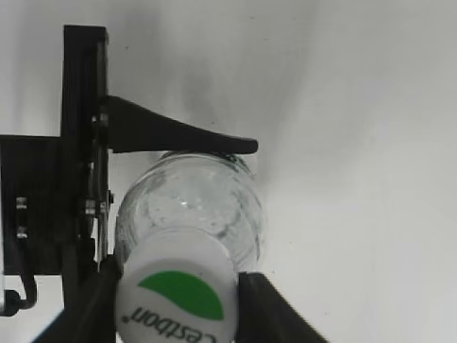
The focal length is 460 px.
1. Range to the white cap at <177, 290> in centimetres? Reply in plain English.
The white cap at <177, 290> sits about 11.5 cm away.
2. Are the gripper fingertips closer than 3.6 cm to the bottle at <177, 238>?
Yes.
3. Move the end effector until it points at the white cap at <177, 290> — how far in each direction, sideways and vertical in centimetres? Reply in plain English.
Needs 0.0 cm left and 0.7 cm up to point at the white cap at <177, 290>.
